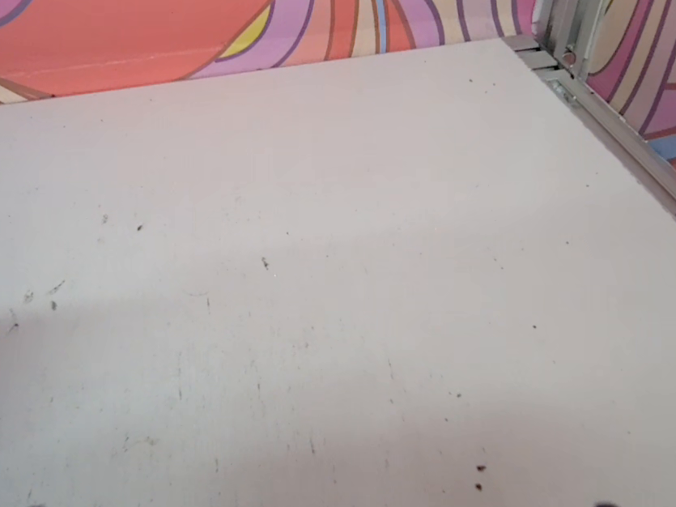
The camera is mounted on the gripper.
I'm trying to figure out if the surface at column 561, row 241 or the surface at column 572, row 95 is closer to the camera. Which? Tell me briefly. Should be the surface at column 561, row 241.
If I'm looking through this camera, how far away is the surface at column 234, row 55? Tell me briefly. It's roughly 16.7 inches from the lens.
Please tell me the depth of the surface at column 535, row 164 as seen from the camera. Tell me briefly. About 12.4 inches from the camera.
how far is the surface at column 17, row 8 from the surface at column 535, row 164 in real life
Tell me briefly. Looks like 14.3 inches.
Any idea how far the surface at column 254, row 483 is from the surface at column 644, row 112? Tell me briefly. It's about 14.5 inches.
